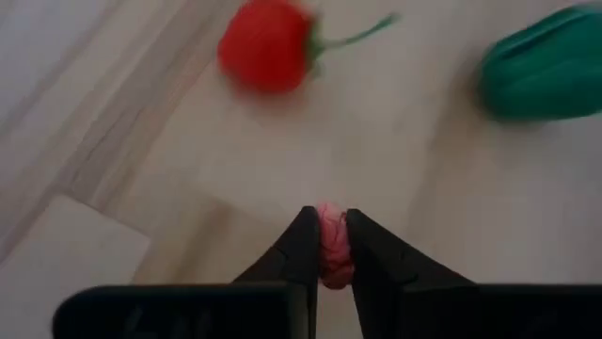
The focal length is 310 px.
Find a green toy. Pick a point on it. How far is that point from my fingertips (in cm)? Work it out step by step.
Where the fingertips would meet: at (331, 225), depth ≈ 11.0 cm
Green toy: at (540, 84), depth ≈ 13.8 cm
Ahead = object depth - fingertip depth = 13.8 - 11.0 = 2.8 cm
Right of the fingertips ≈ 9.8 cm
Down from the fingertips ≈ -5.9 cm
Distance = sqrt(ahead^2 + right^2 + down^2) = sqrt(2.8^2 + 9.8^2 + (-5.9)^2) = 11.8 cm
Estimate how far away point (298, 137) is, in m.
0.143
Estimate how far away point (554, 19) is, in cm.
13.7
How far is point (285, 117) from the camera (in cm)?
14.4
